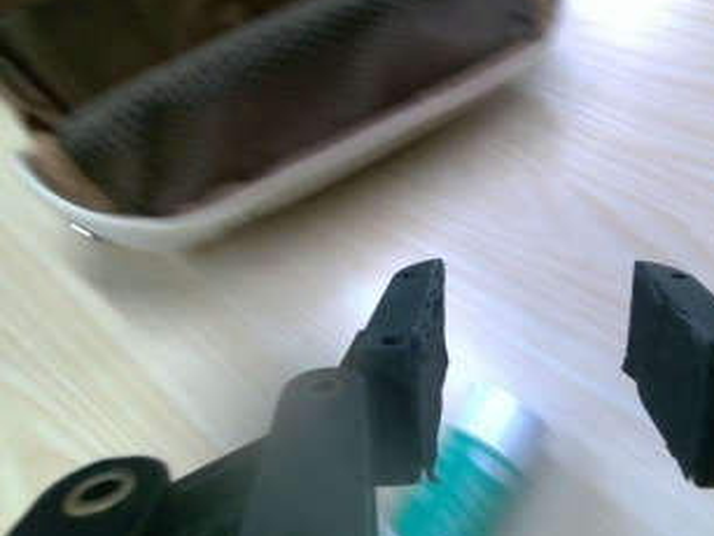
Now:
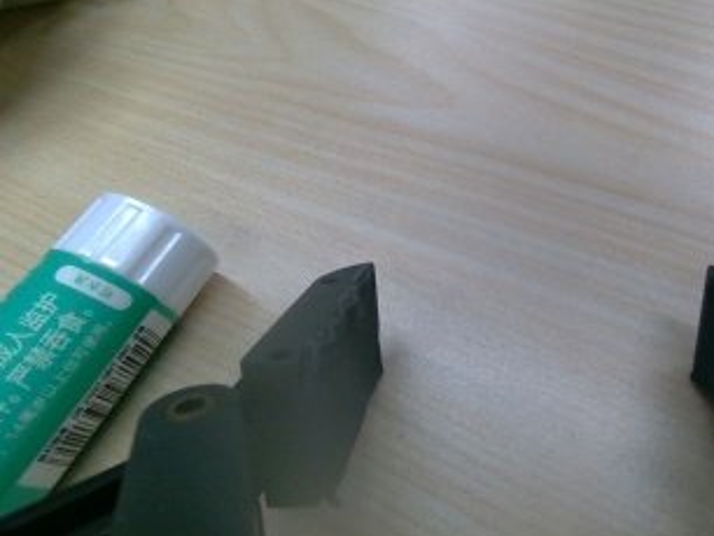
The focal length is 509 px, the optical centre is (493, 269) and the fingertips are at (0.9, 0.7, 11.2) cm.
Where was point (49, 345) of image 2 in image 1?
[470, 513]
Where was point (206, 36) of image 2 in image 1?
[497, 206]
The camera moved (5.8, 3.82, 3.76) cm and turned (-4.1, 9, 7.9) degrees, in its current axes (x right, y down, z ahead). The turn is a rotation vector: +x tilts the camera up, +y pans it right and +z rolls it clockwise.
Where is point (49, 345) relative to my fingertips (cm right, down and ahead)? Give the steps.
Same point in image 1: (470, 513)
Lens distortion: small
Without the rotation = (470, 513) rotated by (4.1, -9, -7.9) degrees = (422, 479)
Parallax in x = 422 - 49 = 373 px
Pixels from centre = 422 - 493 = -71 px
Depth = (focal length * move right - pixels from centre * move ahead) / parallax = (509 * 5.8 - (-71) * 3.76) / 373 = (2952.2 - (-266.96)) / 373 = 3219.16 / 373 = 8.6 cm
Right of the camera = (x - centre x) * depth / focal length = (49 - 493) * 8.6 / 509 = -7.5 cm
Down from the camera = (y - centre y) * depth / focal length = (345 - 269) * 8.6 / 509 = 1.3 cm
From the fingertips = (right, down, depth) - fingertips = (-7.5, 1.3, 8.6) - (0.9, 0.7, 11.2) = (-8.4, 0.6, -2.6) cm
Is that point where the fingertips would close? no
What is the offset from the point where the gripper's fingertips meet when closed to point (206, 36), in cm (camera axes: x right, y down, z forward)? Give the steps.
Same point in image 1: (497, 206)
Lens distortion: small
Without the rotation = (497, 206) rotated by (4.1, -9, -7.9) degrees = (405, 173)
Parallax in x = 405 - 206 = 199 px
Pixels from centre = 405 - 493 = -88 px
Depth = (focal length * move right - pixels from centre * move ahead) / parallax = (509 * 5.8 - (-88) * 3.76) / 199 = (2952.2 - (-330.88)) / 199 = 3283.08 / 199 = 16.5 cm
Right of the camera: about -9.4 cm
Down from the camera: about -7.7 cm
From the fingertips = (right, down, depth) - fingertips = (-9.4, -7.7, 16.5) - (0.9, 0.7, 11.2) = (-10.3, -8.4, 5.3) cm
Is that point where the fingertips would close? no
